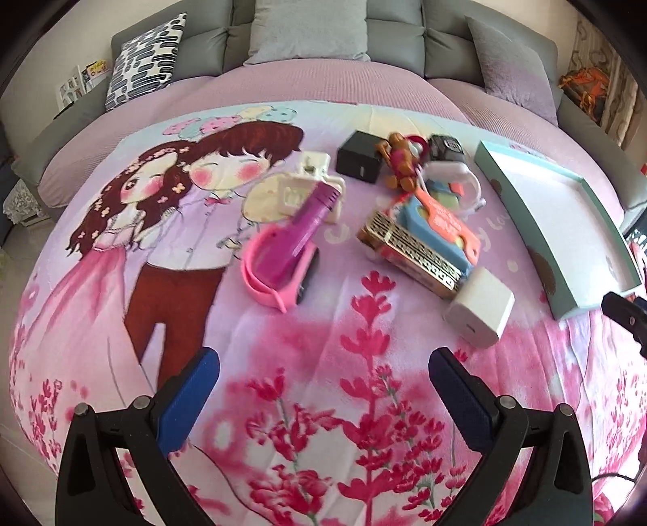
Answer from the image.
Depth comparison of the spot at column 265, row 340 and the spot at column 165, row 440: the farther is the spot at column 265, row 340.
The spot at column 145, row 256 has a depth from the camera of 17.6 centimeters.
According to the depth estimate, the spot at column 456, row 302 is 13.9 centimeters from the camera.
